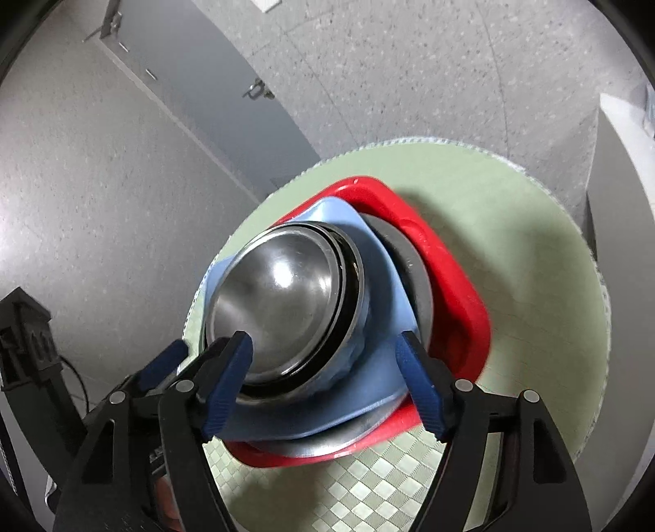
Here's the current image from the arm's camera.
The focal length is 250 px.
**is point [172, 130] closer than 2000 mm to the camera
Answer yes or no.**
yes

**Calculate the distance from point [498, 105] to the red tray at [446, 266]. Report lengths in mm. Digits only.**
734

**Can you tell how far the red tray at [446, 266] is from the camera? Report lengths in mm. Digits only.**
131

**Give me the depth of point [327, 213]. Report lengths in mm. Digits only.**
189

